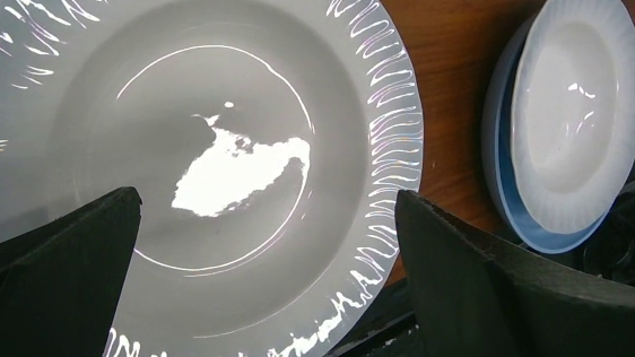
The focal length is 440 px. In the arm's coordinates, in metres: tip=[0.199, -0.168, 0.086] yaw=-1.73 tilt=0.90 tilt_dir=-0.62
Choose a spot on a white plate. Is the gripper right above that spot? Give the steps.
White plate: at (579, 83)
Spot straight below the gripper: (201, 169)
Offset right in the picture ~ 0.311 m
Offset up in the picture ~ 0.047 m
Picture right, in the arm's axes = (cos(yaw), sin(yaw)) = (cos(-1.73), sin(-1.73)) = (-0.159, -0.987)
Picture up, in the arm's axes = (-sin(yaw), cos(yaw)) = (0.987, -0.159)
Move = offset right * picture right + offset up * picture up = 0.311 * (-0.159, -0.987) + 0.047 * (0.987, -0.159) = (-0.003, -0.314) m
New position = tip + move = (0.199, -0.168) + (-0.003, -0.314) = (0.196, -0.482) m
Distance to move = sqrt((-0.003)**2 + (-0.314)**2) = 0.314 m
Lined up (within 0.02 m)? 0.314 >= 0.02, so no
